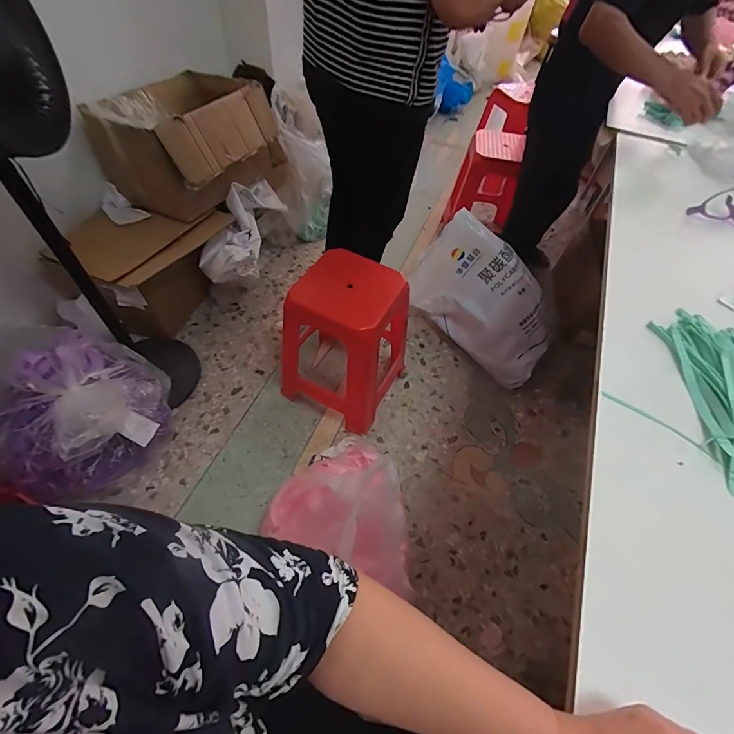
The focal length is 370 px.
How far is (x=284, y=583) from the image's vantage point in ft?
0.934

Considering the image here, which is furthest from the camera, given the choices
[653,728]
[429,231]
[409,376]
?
[429,231]

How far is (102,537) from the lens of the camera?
19.5 cm

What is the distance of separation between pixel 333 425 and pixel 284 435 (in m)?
0.166

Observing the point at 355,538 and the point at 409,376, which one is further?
the point at 409,376

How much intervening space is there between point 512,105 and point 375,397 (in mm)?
2024

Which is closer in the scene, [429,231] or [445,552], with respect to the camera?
[445,552]

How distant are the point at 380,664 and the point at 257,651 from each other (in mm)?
111

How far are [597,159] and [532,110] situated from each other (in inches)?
46.81

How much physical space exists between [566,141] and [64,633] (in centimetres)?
172.6

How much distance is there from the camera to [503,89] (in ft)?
6.861

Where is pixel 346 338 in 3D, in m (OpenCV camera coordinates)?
(-0.061, -0.083, 1.088)

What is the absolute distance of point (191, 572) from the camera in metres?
0.228

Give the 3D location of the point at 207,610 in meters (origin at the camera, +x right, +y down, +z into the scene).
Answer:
(-0.095, 0.145, 0.223)

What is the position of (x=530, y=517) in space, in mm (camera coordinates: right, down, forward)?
(489, 452, 1120)

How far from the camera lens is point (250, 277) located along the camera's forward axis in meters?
1.593

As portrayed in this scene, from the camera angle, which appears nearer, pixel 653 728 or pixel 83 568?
pixel 83 568

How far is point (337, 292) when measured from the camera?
1039mm

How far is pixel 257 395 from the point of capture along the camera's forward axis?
1343 mm

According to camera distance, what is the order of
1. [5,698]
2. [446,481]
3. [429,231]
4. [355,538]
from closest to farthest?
1. [5,698]
2. [355,538]
3. [446,481]
4. [429,231]

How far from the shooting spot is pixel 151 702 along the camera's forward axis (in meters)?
0.194

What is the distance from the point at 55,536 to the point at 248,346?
1.326 meters

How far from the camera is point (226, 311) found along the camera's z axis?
62.20 inches
